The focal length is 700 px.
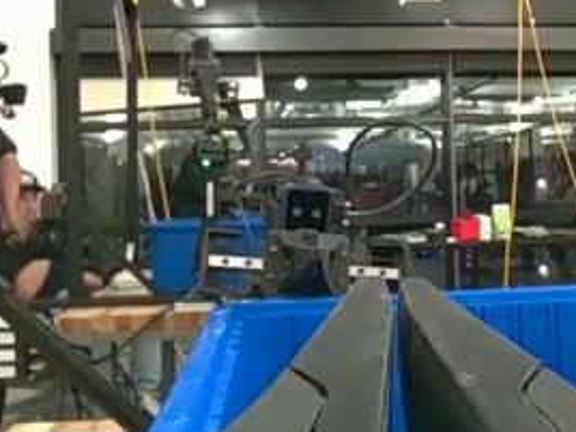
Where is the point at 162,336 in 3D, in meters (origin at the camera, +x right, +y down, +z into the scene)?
(-0.292, 0.281, 1.691)

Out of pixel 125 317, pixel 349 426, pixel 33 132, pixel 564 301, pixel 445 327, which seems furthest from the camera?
pixel 33 132

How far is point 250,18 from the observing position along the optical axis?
4.71m

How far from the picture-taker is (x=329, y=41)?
4696mm

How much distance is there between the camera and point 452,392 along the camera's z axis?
71mm

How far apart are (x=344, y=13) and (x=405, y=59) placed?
510mm

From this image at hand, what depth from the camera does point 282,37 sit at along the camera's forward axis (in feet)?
15.46

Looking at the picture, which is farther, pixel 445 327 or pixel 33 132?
pixel 33 132

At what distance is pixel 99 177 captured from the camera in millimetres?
4000

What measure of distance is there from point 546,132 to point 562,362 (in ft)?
14.46

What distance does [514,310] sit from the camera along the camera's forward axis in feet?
1.93

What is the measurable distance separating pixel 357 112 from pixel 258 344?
4.30 metres

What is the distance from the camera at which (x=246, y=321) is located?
1.767ft

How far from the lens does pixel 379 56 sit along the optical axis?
15.400ft

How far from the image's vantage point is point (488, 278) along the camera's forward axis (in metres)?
4.40

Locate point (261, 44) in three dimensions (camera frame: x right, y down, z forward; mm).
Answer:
(-174, -1160, 4710)

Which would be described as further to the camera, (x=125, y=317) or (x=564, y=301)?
(x=125, y=317)

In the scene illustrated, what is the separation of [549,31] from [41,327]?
4597mm

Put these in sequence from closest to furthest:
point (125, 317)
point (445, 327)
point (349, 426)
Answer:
point (349, 426)
point (445, 327)
point (125, 317)

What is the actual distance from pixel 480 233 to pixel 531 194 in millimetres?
717

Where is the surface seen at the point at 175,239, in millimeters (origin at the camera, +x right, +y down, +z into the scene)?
(-322, 66, 2067)

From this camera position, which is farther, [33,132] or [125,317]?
[33,132]

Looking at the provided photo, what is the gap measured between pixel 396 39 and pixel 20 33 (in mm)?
2337
